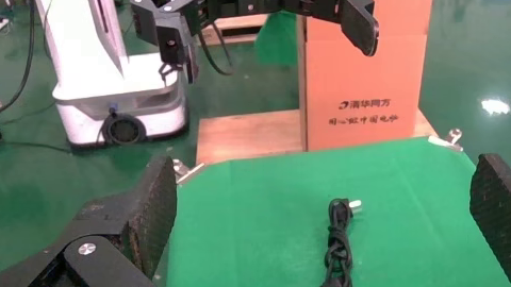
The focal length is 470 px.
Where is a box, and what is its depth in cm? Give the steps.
Position in the image: (358, 87)
Edges: (299, 61), (424, 56)
Apparent size = sqrt((424 - 299)^2 + (61 - 56)^2) = 125 px
Real size: about 43.3 cm
Depth = focal length * real size / apparent size = 470 * 43.3 / 125 = 162.8 cm
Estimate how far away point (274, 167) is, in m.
0.959
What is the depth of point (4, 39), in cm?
362.3
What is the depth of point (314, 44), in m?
1.521
